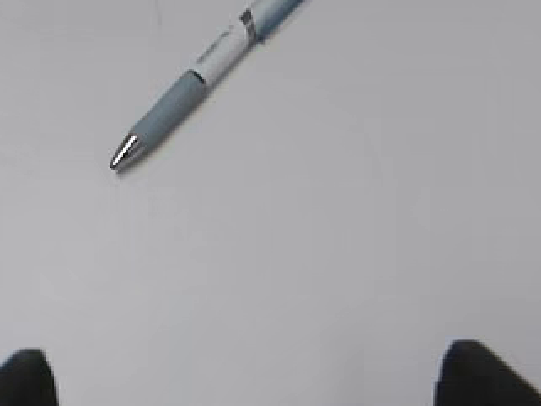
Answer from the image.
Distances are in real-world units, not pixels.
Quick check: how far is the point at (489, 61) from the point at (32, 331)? 22.3 centimetres
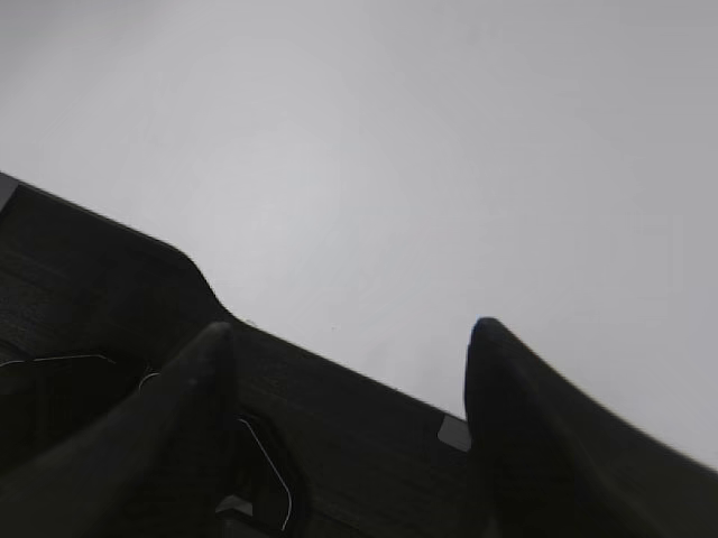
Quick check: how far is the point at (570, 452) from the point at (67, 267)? 109.1 centimetres
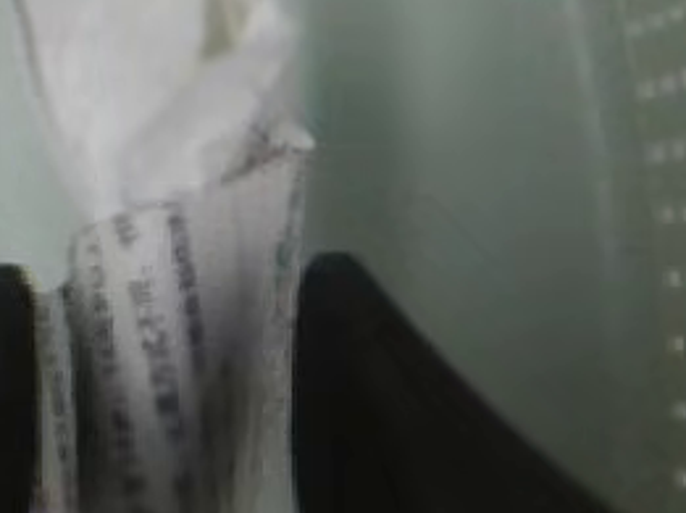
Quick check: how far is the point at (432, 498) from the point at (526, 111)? 14.8 centimetres
